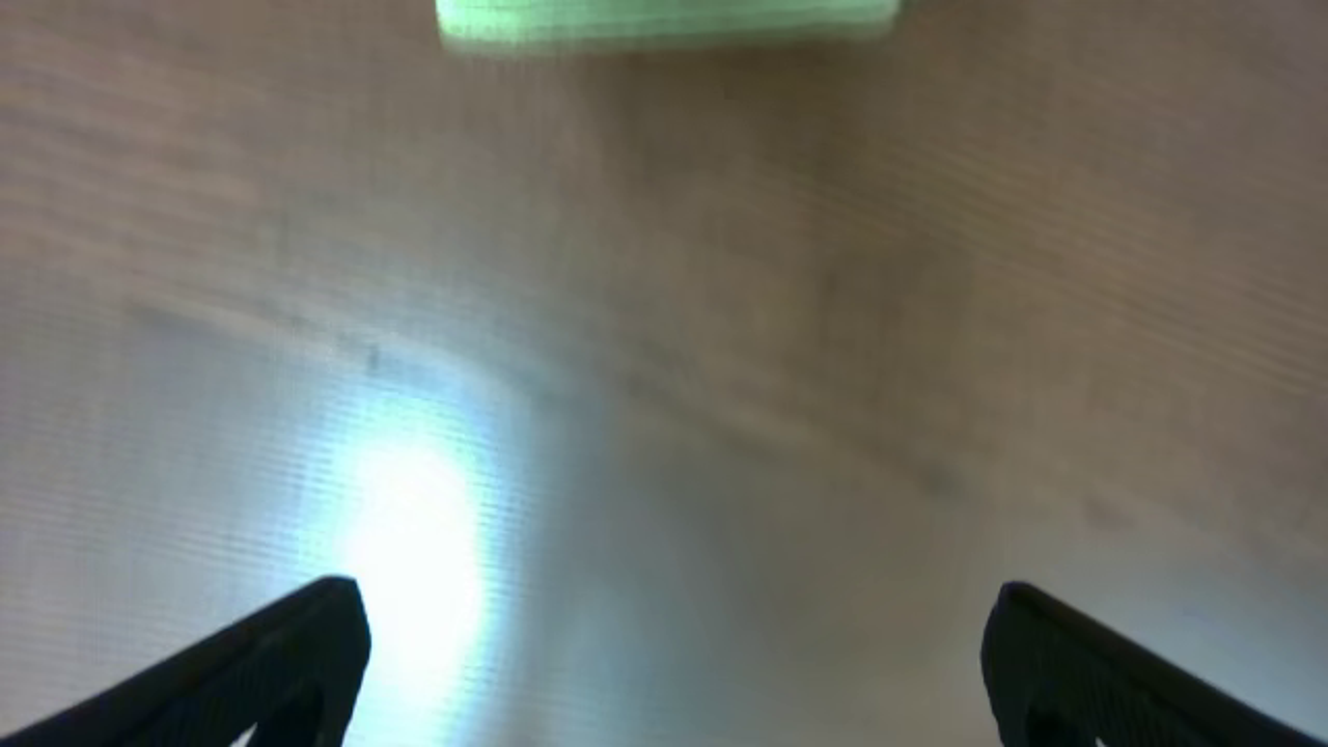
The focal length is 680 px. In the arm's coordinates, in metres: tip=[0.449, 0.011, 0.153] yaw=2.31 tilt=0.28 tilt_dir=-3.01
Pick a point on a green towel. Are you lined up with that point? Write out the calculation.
Green towel: at (486, 30)
Spot straight below the gripper: (597, 370)
Error right in the image ≈ -0.034 m
Error up in the image ≈ 0.114 m
Image right, in the arm's axes = (cos(yaw), sin(yaw)) = (cos(2.31), sin(2.31)) = (-0.674, 0.739)
Image up, in the arm's axes = (-sin(yaw), cos(yaw)) = (-0.739, -0.674)
Move = error right · image right + error up · image up = -0.034 · (-0.674, 0.739) + 0.114 · (-0.739, -0.674) = (-0.061, -0.102) m
Target = tip + move = (0.449, 0.011) + (-0.061, -0.102) = (0.388, -0.091) m
Length of the move = √((-0.061)² + (-0.102)²) = 0.119 m
Lined up (within 0.02 m)? 0.119 ≥ 0.02, so no
